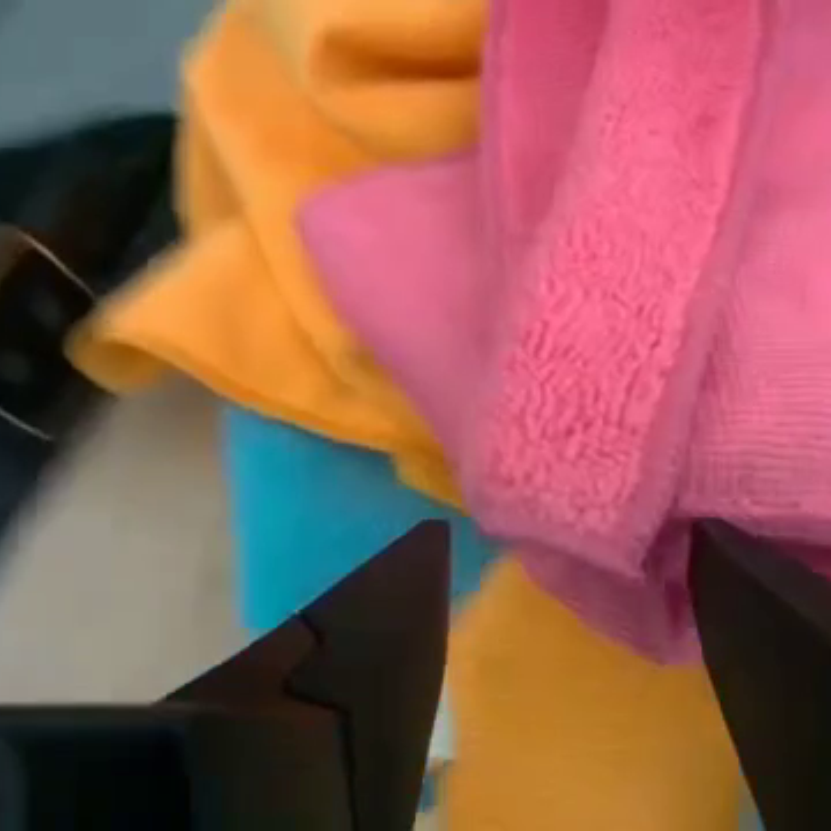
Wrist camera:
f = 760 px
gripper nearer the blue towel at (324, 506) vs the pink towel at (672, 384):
the pink towel
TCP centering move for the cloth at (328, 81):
left by 60 mm, up by 70 mm
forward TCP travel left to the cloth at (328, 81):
127 mm
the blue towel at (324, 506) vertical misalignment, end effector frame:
down by 25 mm
